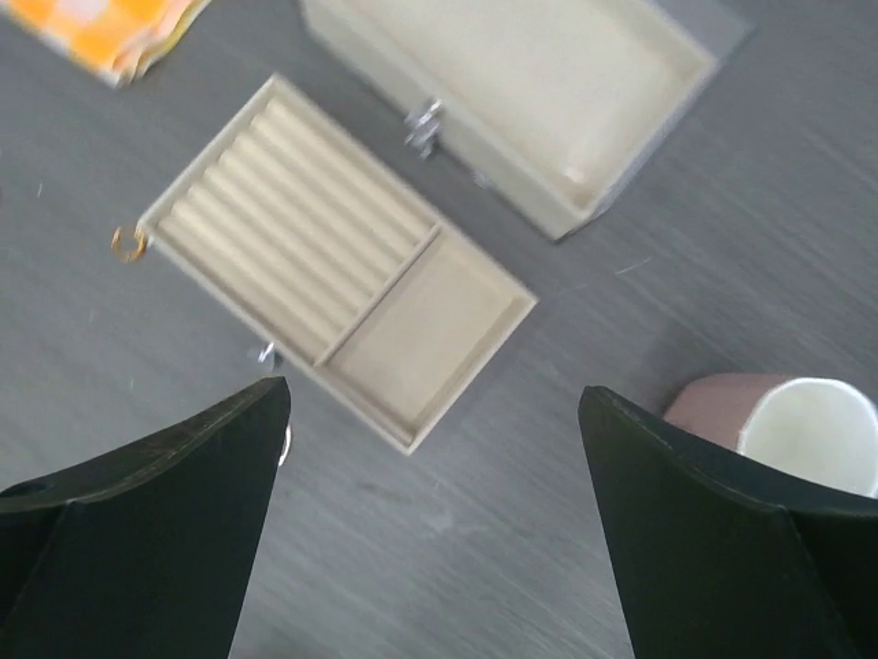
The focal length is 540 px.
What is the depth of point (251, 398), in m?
0.126
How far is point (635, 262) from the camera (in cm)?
38.9
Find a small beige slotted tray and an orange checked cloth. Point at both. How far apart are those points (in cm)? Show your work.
Small beige slotted tray: pixel (309, 239), depth: about 35.7 cm
Orange checked cloth: pixel (117, 37), depth: about 35.4 cm
Gap across the image: about 18.5 cm
Depth gap = 35.7 - 35.4 = 0.3 cm
Distance = sqrt(gap across the image^2 + depth gap^2) = sqrt(18.5^2 + 0.3^2) = 18.5 cm
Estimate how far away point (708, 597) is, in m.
0.079
